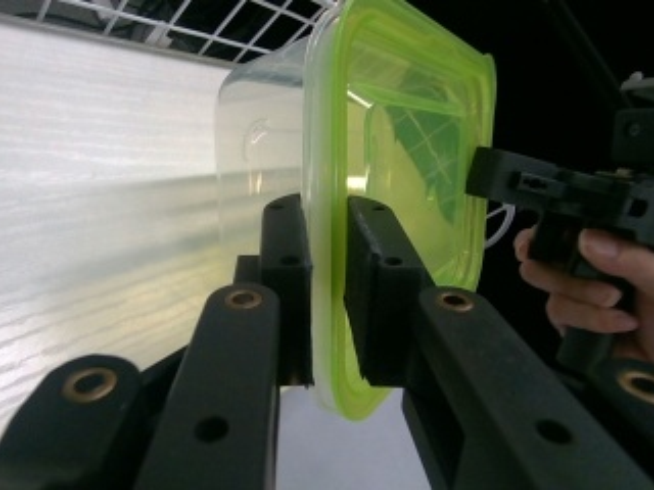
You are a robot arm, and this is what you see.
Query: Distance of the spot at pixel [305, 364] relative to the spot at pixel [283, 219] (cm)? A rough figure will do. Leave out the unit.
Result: 3
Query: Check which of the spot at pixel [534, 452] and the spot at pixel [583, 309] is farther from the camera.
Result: spot at pixel [583, 309]
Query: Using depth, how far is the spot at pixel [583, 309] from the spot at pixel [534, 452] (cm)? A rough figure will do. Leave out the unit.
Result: 25
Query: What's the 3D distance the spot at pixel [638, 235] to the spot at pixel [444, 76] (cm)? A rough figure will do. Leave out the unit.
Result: 12
